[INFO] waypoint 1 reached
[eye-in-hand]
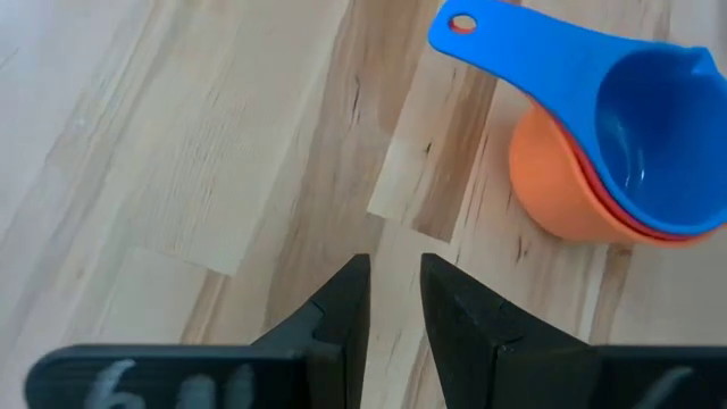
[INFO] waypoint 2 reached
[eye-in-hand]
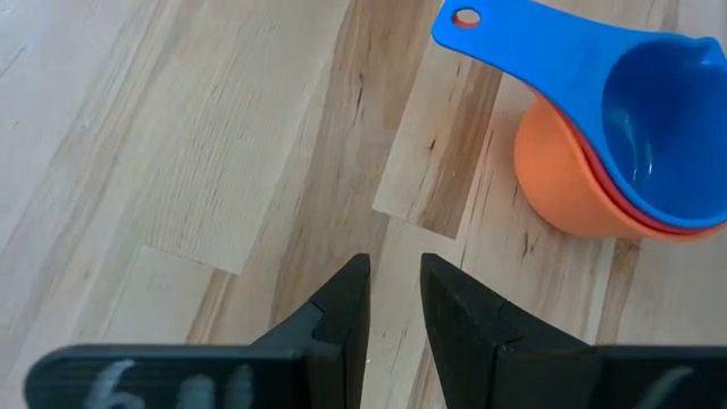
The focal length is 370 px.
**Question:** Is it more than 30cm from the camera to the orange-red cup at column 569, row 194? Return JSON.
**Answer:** {"value": false}

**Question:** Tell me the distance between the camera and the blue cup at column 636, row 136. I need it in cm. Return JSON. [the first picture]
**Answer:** {"value_cm": 18.3}

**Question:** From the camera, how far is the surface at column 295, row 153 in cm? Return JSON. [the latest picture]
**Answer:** {"value_cm": 16.9}

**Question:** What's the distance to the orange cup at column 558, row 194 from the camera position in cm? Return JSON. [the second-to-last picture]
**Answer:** {"value_cm": 15.4}

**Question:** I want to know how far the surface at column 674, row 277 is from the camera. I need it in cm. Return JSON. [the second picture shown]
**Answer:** {"value_cm": 20.0}

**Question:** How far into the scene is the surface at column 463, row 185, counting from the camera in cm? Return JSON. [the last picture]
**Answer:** {"value_cm": 18.3}

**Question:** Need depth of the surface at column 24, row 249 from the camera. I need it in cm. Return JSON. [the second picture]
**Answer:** {"value_cm": 14.3}

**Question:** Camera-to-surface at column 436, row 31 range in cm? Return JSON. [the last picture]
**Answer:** {"value_cm": 14.1}

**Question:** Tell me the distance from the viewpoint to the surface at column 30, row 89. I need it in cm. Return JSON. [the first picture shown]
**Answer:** {"value_cm": 15.0}

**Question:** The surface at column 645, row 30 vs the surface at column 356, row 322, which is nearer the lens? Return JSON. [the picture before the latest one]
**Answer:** {"value": "surface at column 356, row 322"}

